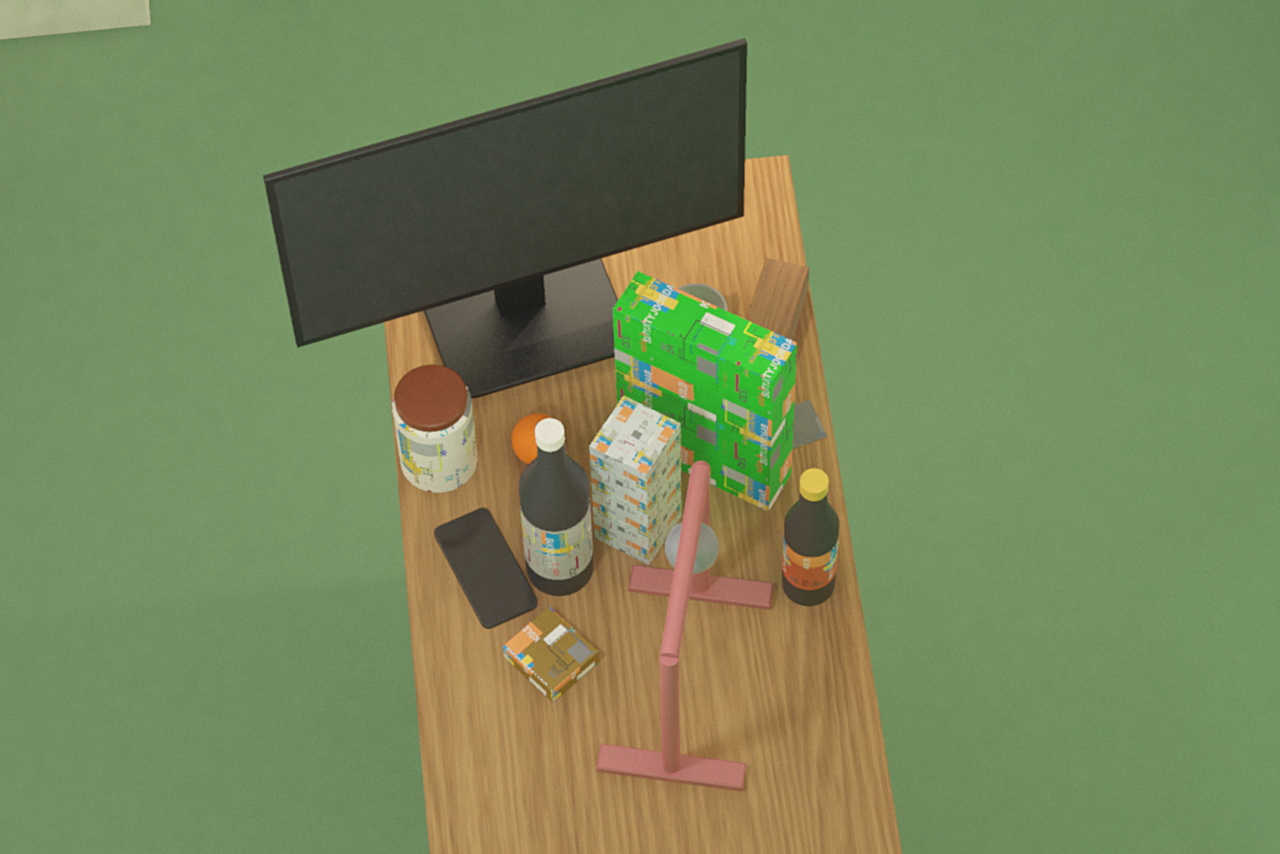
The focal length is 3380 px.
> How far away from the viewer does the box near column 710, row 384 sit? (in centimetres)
367 cm
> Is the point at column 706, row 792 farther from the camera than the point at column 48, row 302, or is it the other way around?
The point at column 48, row 302
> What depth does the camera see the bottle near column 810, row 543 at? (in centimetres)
365 cm
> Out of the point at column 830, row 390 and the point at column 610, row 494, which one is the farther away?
The point at column 830, row 390
